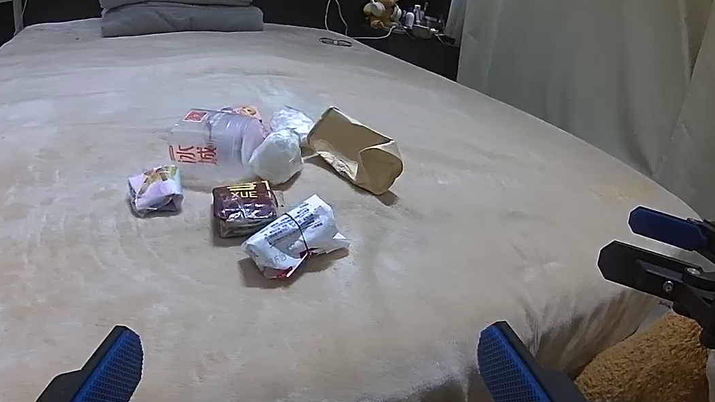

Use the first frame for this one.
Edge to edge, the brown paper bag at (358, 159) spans 6 cm.
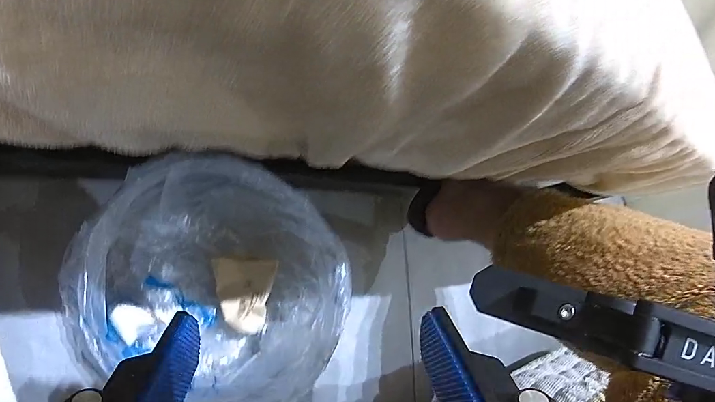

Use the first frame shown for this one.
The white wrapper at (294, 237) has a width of 4 cm.
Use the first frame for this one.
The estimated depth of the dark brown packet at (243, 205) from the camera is 34 cm.
